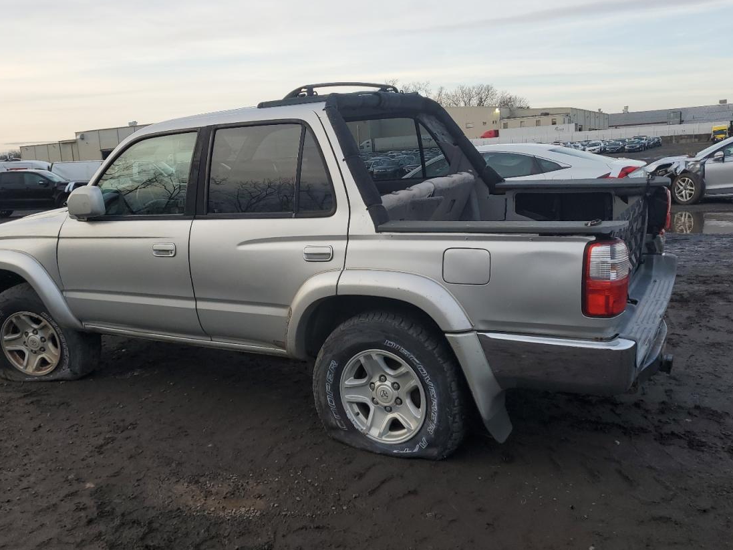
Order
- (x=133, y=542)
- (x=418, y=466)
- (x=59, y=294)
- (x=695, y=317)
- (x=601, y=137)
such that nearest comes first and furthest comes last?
(x=133, y=542) < (x=418, y=466) < (x=59, y=294) < (x=695, y=317) < (x=601, y=137)

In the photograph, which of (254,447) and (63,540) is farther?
(254,447)

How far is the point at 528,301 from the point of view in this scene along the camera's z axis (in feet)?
10.2

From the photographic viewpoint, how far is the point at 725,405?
4157 mm

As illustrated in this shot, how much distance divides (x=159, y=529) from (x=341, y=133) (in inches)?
87.1

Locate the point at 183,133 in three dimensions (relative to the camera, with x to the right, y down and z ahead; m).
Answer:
(-1.16, -0.90, 4.27)

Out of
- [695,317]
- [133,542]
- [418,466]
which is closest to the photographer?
[133,542]

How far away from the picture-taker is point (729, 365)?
4.82m

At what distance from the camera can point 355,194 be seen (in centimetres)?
360

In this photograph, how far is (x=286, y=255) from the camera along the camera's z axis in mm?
3742

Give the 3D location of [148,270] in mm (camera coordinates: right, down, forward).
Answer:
(-1388, -25, 4270)

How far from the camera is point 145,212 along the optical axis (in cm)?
435

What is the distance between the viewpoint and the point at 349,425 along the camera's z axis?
373 cm

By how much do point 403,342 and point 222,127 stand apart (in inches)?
69.4

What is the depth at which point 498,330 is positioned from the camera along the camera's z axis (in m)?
3.21

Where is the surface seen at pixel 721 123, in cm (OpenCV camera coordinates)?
(3886, -1654, 7484)

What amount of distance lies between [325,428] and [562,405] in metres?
1.53

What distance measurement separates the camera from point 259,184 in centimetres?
394

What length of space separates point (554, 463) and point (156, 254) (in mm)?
2640

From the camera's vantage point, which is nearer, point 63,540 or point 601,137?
point 63,540

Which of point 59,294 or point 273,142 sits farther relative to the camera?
point 59,294

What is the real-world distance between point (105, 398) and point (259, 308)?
5.38 feet

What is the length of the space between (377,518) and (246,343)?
4.67 feet
